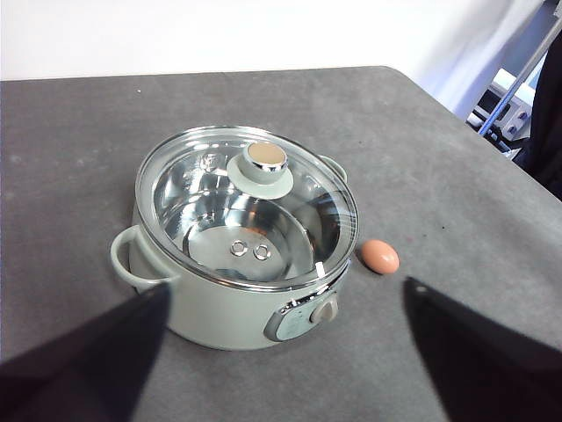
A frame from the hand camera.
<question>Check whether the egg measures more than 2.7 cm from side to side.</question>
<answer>Yep.</answer>
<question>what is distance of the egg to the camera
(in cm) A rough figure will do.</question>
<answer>57 cm.</answer>
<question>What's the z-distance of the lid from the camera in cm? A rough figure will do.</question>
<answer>56 cm.</answer>
